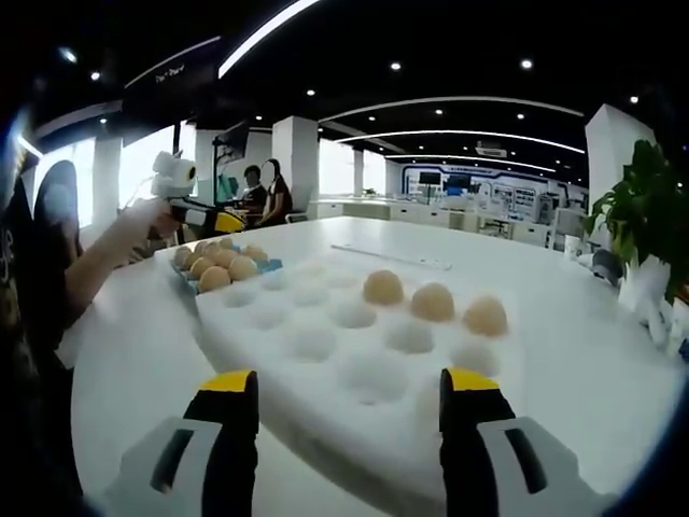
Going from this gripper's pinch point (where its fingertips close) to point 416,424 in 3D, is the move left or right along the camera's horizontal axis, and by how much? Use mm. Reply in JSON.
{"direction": "right", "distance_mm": 22}

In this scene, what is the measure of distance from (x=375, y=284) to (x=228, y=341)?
14.3 centimetres

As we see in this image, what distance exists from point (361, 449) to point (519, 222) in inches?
113.14

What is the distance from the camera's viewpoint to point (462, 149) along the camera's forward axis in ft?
17.51

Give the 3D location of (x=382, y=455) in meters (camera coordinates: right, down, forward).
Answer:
(0.016, 0.086, 0.076)

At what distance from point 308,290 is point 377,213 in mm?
3336

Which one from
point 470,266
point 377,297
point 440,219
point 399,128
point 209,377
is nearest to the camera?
point 209,377

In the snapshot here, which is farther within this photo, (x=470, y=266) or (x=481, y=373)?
(x=470, y=266)

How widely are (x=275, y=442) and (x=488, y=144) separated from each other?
22.769ft

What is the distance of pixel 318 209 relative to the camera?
12.017 feet

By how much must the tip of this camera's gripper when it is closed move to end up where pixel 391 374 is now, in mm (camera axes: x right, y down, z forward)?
(15, 11, 0)

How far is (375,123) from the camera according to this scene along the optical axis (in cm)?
457.3

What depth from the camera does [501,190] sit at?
526.0 centimetres

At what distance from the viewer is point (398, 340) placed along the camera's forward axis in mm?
160

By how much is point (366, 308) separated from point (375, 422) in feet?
0.39

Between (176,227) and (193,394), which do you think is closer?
(193,394)

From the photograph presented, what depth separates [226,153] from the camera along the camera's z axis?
162.8cm

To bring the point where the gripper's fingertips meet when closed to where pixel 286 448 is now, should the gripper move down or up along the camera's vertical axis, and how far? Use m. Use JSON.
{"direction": "down", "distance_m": 0.047}

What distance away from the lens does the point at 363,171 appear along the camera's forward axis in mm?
5864

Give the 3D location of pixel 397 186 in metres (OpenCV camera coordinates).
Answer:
(1.376, -2.249, 5.985)

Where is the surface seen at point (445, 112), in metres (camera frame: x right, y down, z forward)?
(1.915, -3.071, 3.441)

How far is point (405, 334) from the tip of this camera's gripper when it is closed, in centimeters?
5.1

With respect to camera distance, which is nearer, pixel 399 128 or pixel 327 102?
pixel 327 102

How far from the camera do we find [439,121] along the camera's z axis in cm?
388.7

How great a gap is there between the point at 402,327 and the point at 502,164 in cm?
730.6

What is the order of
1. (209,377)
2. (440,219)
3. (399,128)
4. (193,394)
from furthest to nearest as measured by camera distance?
(399,128) → (440,219) → (209,377) → (193,394)

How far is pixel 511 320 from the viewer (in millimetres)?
172
